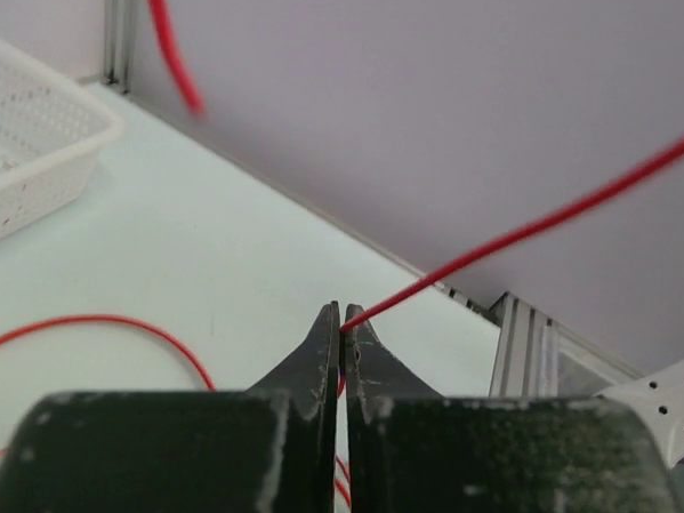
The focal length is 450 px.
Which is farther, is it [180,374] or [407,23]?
[407,23]

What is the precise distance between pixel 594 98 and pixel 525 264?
0.240 m

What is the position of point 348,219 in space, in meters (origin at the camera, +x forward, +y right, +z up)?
(0.724, 0.011, 0.059)

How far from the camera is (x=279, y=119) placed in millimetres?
680

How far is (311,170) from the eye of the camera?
2.311 ft

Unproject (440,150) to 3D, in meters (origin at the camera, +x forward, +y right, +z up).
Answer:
(0.612, 0.135, 0.146)

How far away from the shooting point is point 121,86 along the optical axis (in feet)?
2.431

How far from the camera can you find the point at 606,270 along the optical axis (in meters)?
0.609

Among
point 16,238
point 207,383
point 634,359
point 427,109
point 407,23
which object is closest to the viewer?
point 207,383

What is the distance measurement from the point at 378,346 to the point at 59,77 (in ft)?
1.714

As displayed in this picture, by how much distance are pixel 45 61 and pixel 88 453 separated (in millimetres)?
780

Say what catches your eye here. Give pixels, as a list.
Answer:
- red cable (526, 231)

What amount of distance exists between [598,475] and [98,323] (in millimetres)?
449

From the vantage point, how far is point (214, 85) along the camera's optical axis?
0.691 metres

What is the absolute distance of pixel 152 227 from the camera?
513 millimetres

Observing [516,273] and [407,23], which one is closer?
[407,23]

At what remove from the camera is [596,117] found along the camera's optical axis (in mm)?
522

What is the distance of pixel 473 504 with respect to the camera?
0.096ft
